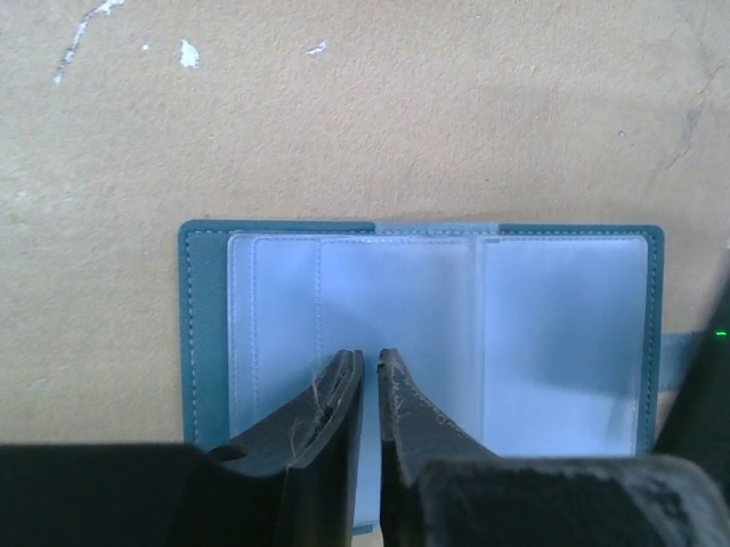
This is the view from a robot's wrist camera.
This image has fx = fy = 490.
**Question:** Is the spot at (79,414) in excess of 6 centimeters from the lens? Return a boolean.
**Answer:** true

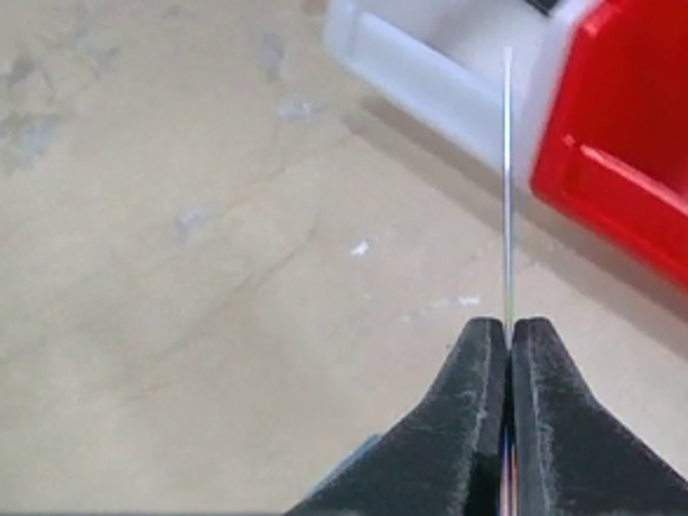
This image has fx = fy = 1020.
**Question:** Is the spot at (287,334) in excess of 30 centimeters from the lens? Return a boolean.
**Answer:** true

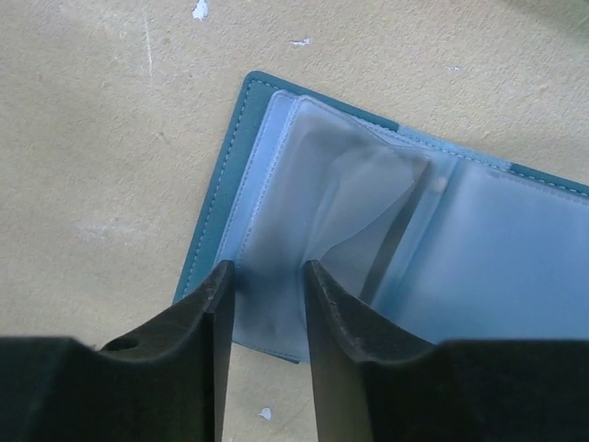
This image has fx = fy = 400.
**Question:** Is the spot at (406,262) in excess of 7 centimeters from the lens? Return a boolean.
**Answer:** true

